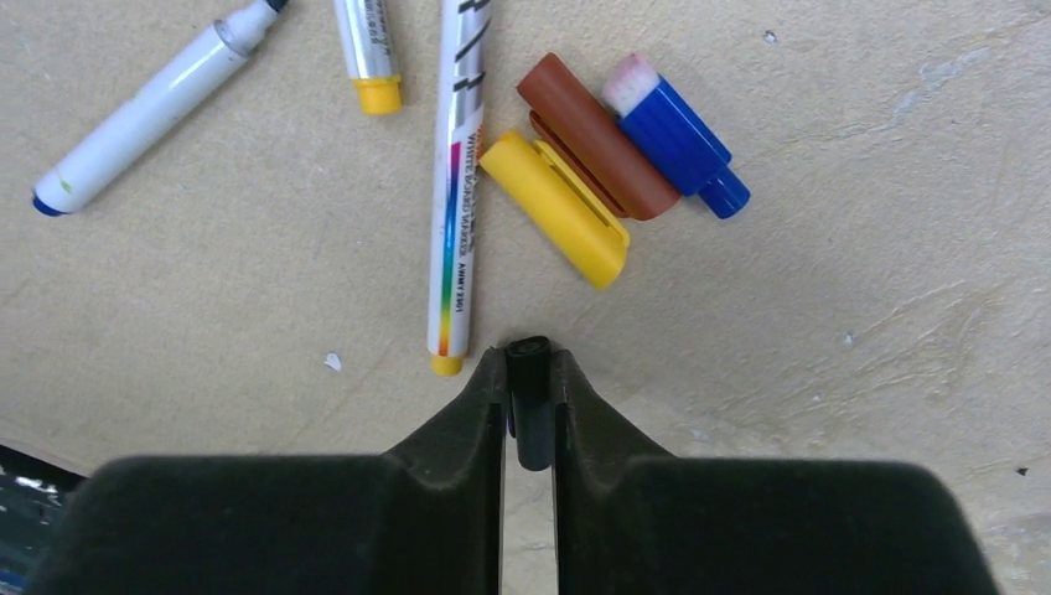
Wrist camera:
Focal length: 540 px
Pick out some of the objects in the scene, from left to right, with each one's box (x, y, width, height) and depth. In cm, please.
- white marker: [32, 0, 256, 217], 11.2 cm
- yellow marker cap: [352, 76, 50, 39], 11.3 cm
- white marker: [428, 0, 63, 377], 10.6 cm
- yellow marker cap: [431, 355, 33, 22], 14.4 cm
- yellow marker cap: [480, 130, 150, 160], 11.9 cm
- brown marker cap: [517, 53, 163, 168], 11.1 cm
- blue marker cap: [602, 55, 149, 163], 10.8 cm

